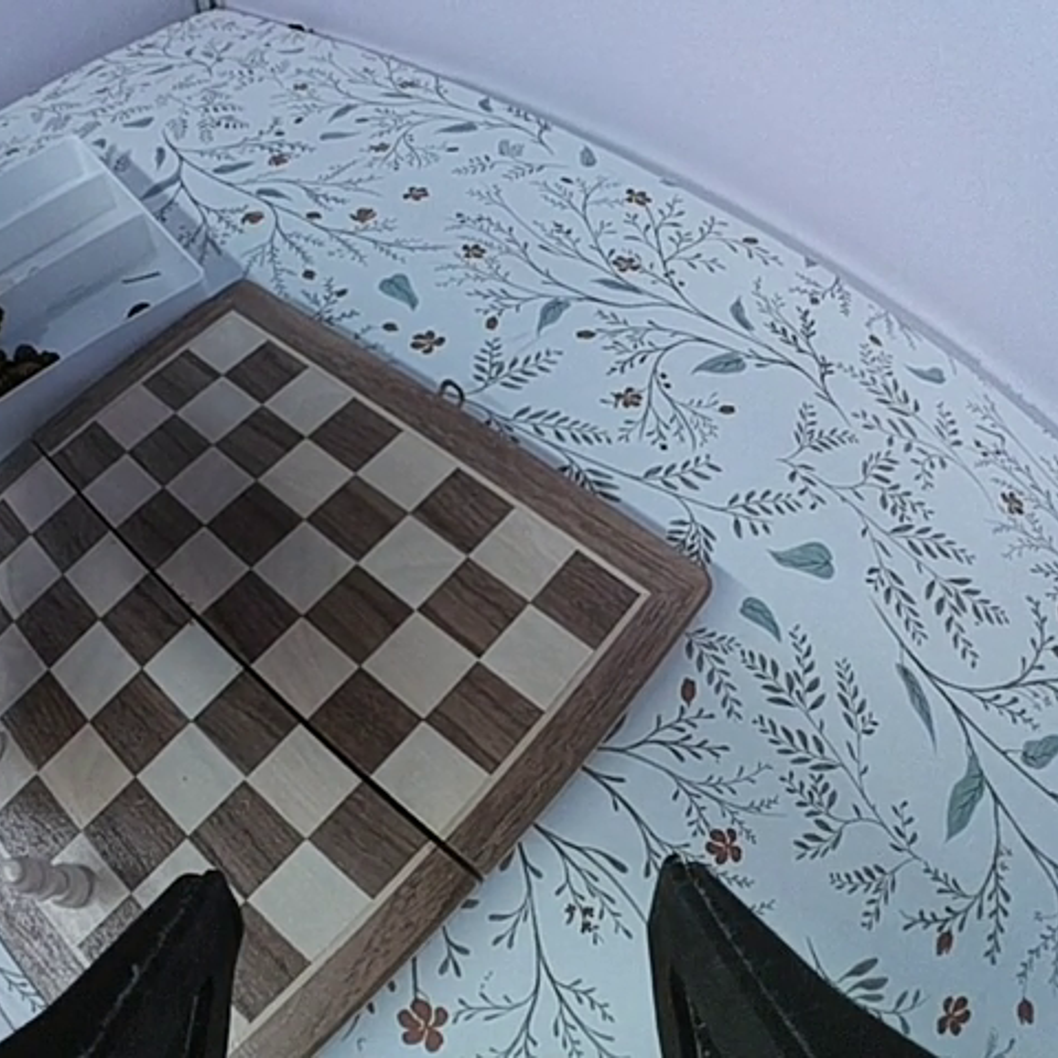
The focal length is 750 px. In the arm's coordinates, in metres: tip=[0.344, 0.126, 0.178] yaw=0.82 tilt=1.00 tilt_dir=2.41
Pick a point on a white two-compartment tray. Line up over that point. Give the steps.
White two-compartment tray: pixel (69, 254)
Going straight down, the gripper lands at: (454, 931)
Offset right in the image ~ -0.223 m
Offset up in the image ~ 0.354 m
Image right, in the arm's axes = (cos(yaw), sin(yaw)) = (cos(0.82), sin(0.82)) = (0.682, 0.731)
Image up, in the arm's axes = (-sin(yaw), cos(yaw)) = (-0.731, 0.682)
Move = offset right * image right + offset up * image up = -0.223 * (0.682, 0.731) + 0.354 * (-0.731, 0.682) = (-0.411, 0.078) m
Target = tip + move = (0.344, 0.126) + (-0.411, 0.078) = (-0.067, 0.204) m
Length of the move = sqrt((-0.411)**2 + 0.078**2) = 0.418 m
Lined up before moving (within 0.02 m)? 0.418 >= 0.02, so no
